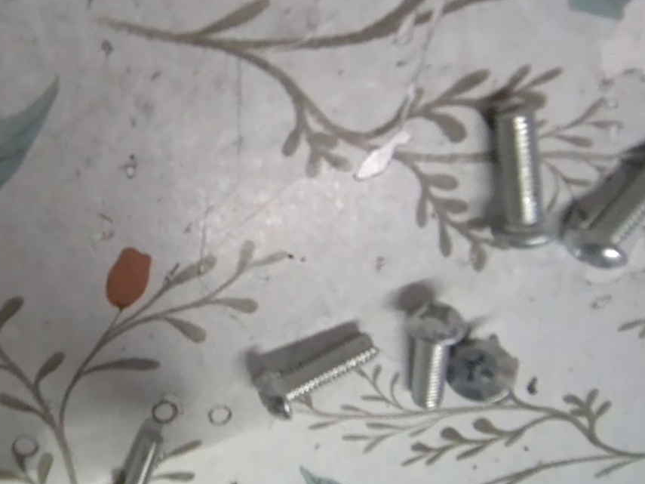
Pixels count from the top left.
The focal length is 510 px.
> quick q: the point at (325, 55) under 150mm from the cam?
yes
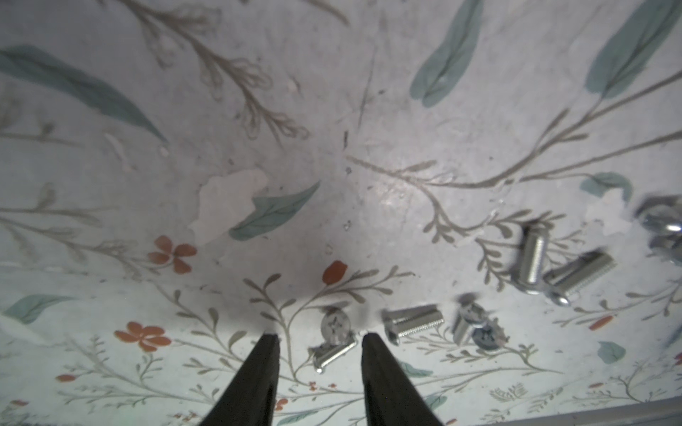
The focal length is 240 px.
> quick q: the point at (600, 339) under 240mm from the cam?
yes
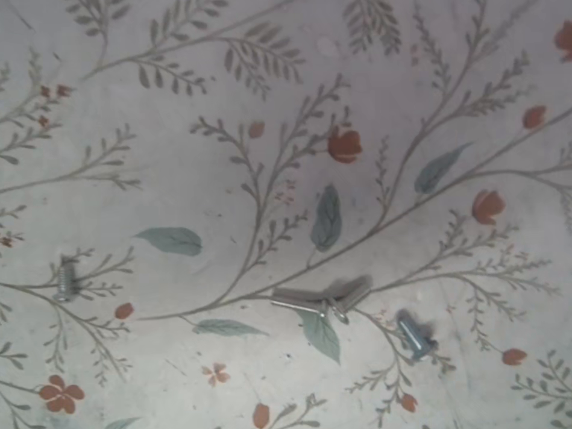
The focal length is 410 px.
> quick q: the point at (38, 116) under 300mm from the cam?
yes
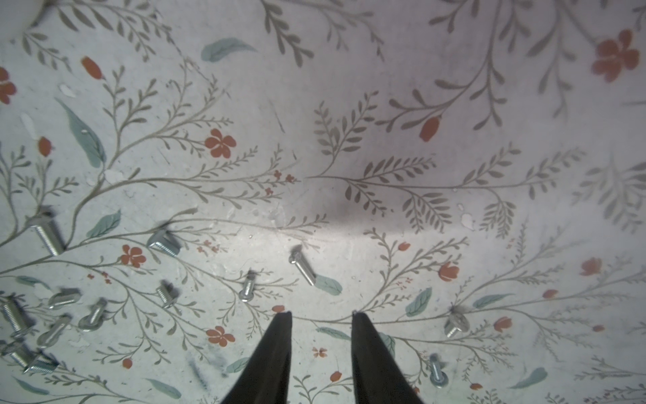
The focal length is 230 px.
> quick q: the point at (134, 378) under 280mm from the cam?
yes
